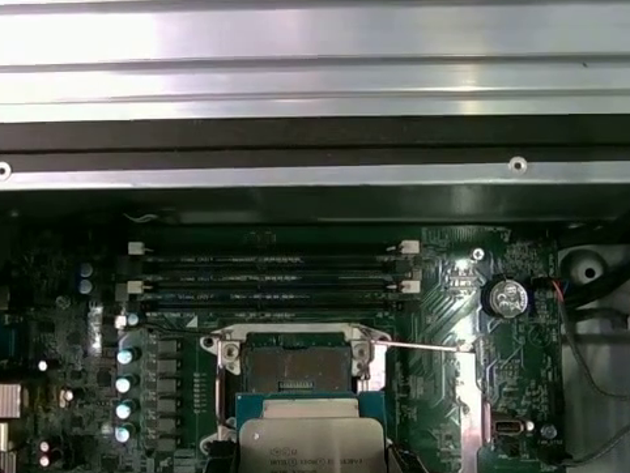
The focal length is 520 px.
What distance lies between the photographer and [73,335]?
27.3cm

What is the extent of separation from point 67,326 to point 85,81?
14.9 centimetres

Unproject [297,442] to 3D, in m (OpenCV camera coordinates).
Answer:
(-0.005, 0.059, 0.146)

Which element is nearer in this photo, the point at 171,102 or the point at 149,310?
the point at 149,310

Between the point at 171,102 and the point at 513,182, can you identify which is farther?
the point at 171,102

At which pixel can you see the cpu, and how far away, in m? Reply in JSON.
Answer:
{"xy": [314, 465], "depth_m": 0.145}

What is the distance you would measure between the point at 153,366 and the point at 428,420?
150mm

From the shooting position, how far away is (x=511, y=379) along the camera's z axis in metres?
0.282

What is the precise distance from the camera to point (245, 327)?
276mm

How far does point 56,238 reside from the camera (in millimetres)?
279

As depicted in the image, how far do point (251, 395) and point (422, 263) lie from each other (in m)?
0.159

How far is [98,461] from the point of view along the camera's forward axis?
26.6cm

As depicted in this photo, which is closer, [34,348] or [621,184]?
[621,184]

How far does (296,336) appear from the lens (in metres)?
0.277

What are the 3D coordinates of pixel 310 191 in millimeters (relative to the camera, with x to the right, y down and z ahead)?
(-1, -12, 145)

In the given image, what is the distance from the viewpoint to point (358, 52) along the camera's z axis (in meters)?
0.319

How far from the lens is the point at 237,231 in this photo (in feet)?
0.925

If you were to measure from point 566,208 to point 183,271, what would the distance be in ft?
0.638
